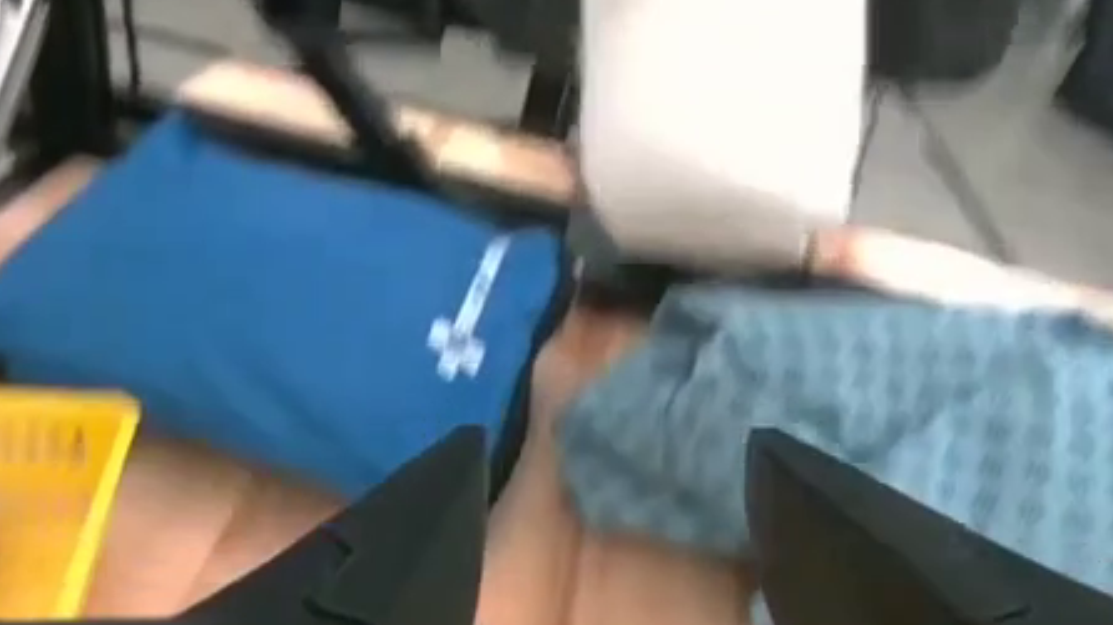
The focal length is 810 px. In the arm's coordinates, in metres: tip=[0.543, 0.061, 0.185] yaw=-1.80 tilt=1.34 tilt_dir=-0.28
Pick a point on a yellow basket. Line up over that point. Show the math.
Yellow basket: pixel (16, 449)
Going straight down, the gripper lands: below the picture
Offset right in the picture ≈ -0.159 m
Offset up in the picture ≈ 0.116 m
Picture right, in the arm's axes = (cos(yaw), sin(yaw)) = (cos(-1.80), sin(-1.80)) = (-0.227, -0.974)
Picture up, in the arm's axes = (-sin(yaw), cos(yaw)) = (0.974, -0.227)
Move = offset right × picture right + offset up × picture up = -0.159 × (-0.227, -0.974) + 0.116 × (0.974, -0.227) = (0.149, 0.129) m
Target = tip + move = (0.543, 0.061) + (0.149, 0.129) = (0.692, 0.190) m
Distance to move = √(0.149² + 0.129²) = 0.197 m
Already lined up (within 0.02 m)? 0.197 ≥ 0.02, so no
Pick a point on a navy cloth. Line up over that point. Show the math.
Navy cloth: pixel (242, 287)
Going straight down, the gripper lands: below the picture
Offset right in the picture ≈ -0.109 m
Offset up in the picture ≈ 0.191 m
Picture right, in the arm's axes = (cos(yaw), sin(yaw)) = (cos(-1.80), sin(-1.80)) = (-0.227, -0.974)
Picture up, in the arm's axes = (-sin(yaw), cos(yaw)) = (0.974, -0.227)
Move = offset right × picture right + offset up × picture up = -0.109 × (-0.227, -0.974) + 0.191 × (0.974, -0.227) = (0.211, 0.063) m
Target = tip + move = (0.543, 0.061) + (0.211, 0.063) = (0.754, 0.124) m
Distance to move = √(0.211² + 0.063²) = 0.220 m
Already lined up (within 0.02 m)? 0.220 ≥ 0.02, so no
